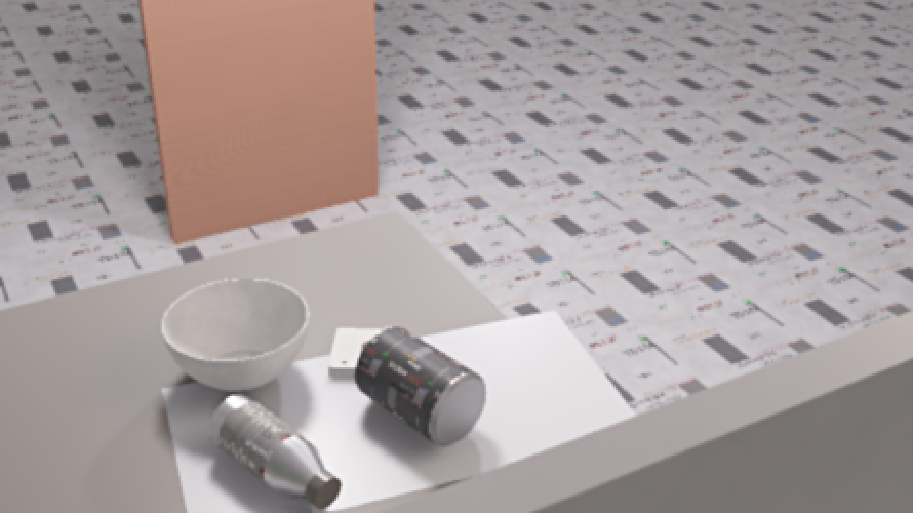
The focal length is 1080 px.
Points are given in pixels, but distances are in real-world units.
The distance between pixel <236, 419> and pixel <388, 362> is 146 millimetres.
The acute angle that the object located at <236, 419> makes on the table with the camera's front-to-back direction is 47°.
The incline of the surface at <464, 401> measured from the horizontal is 90°.
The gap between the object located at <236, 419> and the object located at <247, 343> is 26 millimetres.
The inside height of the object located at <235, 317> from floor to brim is 63 millimetres.
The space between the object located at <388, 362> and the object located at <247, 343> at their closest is 60 millimetres.
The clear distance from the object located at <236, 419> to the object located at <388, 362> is 85 millimetres.
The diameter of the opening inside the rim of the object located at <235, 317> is 138 millimetres.
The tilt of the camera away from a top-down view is 58°.
